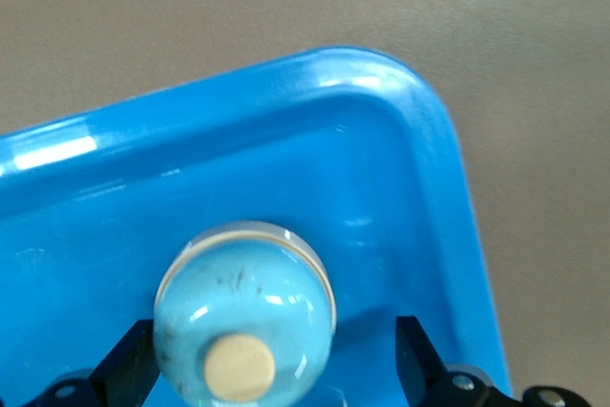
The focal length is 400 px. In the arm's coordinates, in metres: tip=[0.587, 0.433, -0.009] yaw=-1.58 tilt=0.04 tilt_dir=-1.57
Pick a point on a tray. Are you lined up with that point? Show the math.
Tray: at (329, 145)
Where the gripper would land: (277, 325)
Error right in the picture ≈ 0.020 m
Error up in the picture ≈ 0.072 m
Picture right, in the arm's axes = (cos(yaw), sin(yaw)) = (cos(-1.58), sin(-1.58)) = (-0.009, -1.000)
Picture up, in the arm's axes = (-sin(yaw), cos(yaw)) = (1.000, -0.009)
Move = error right × picture right + error up × picture up = 0.020 × (-0.009, -1.000) + 0.072 × (1.000, -0.009) = (0.072, -0.021) m
New position = tip + move = (0.587, 0.433) + (0.072, -0.021) = (0.659, 0.412) m
Length of the move = √(0.072² + (-0.021)²) = 0.075 m
Lined up (within 0.02 m)? 0.075 ≥ 0.02, so no
